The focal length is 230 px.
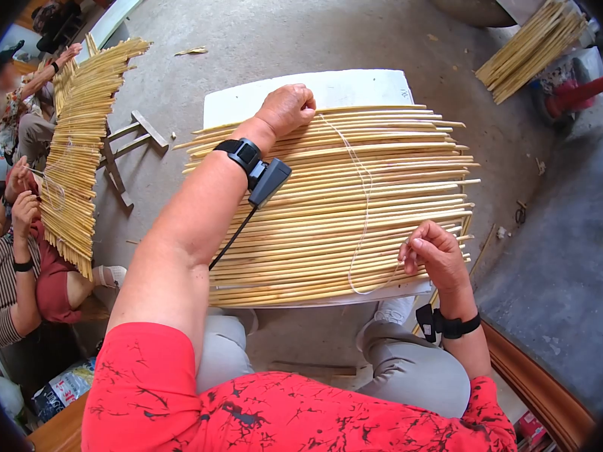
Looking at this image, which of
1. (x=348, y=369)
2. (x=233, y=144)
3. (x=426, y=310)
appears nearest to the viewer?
(x=233, y=144)

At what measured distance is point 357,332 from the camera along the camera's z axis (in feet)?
2.079

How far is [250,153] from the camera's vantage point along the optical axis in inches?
10.72

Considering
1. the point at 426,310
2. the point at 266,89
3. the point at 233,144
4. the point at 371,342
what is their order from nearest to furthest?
1. the point at 233,144
2. the point at 426,310
3. the point at 266,89
4. the point at 371,342

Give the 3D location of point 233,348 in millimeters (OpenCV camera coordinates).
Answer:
(-94, 168, 277)

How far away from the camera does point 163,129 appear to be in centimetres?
65.8

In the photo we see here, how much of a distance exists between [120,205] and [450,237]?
37.60 inches

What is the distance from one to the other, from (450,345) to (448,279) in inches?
4.73

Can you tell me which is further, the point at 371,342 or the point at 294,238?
the point at 371,342

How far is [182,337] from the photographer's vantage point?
160 mm

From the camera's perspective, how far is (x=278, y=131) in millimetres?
304

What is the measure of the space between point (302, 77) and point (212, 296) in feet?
1.488

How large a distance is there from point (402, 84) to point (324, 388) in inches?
19.49

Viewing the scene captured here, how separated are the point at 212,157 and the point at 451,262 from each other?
1.113ft

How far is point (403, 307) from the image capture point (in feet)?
1.864

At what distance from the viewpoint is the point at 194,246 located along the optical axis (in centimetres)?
21.7

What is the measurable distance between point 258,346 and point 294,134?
63.9 cm

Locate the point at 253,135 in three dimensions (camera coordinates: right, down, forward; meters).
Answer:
(-0.062, -0.116, 0.279)

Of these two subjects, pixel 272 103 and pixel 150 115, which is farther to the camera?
pixel 150 115

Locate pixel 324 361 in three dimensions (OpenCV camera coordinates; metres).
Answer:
(0.074, 0.440, 0.657)

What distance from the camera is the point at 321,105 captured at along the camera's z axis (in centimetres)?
37.2

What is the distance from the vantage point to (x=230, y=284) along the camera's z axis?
408mm

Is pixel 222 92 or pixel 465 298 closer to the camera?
pixel 465 298
